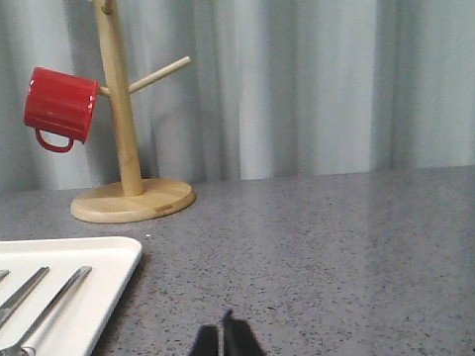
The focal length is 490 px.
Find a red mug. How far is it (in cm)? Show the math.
Location: (61, 99)
Edges: (26, 104), (91, 120)
Size in pixels = √((91 − 26)² + (120 − 104)²) = 67 px
Actual size ≈ 6.7 cm
Distance = focal length × actual size ÷ size in pixels = 490 × 6.7 ÷ 67 = 49.0 cm
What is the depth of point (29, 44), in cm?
63.7
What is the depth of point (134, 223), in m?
0.53
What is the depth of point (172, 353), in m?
0.30
